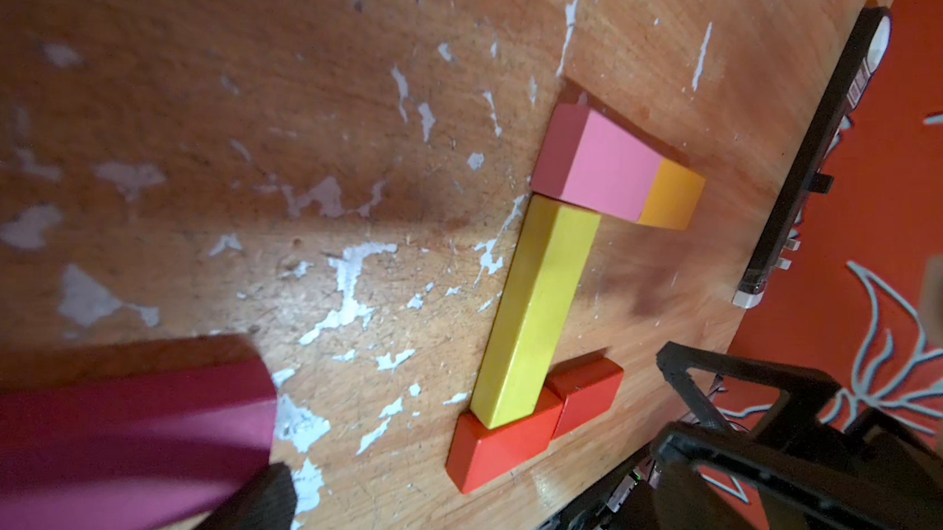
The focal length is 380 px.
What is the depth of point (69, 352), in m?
0.071
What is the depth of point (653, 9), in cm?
14.4
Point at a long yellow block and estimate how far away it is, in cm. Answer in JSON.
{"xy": [559, 229], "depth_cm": 13.4}
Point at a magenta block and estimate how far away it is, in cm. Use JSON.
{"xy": [596, 169], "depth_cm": 13.3}
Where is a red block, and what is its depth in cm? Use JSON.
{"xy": [484, 451], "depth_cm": 15.5}
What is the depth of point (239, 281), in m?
0.086
